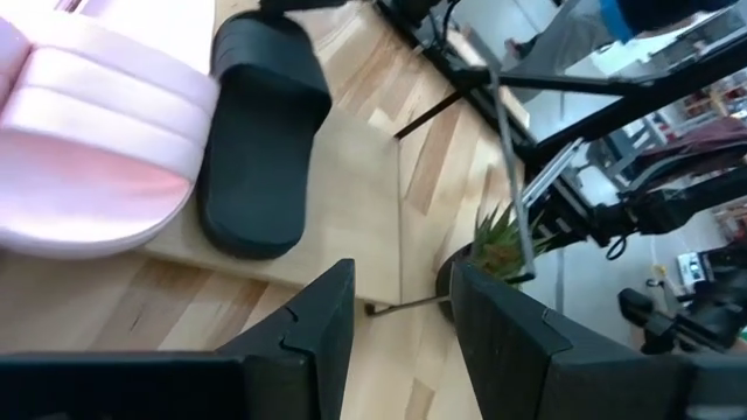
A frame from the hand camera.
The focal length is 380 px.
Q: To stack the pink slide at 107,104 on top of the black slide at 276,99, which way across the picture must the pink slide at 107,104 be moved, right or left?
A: Right
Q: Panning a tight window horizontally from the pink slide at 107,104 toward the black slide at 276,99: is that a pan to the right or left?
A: Right
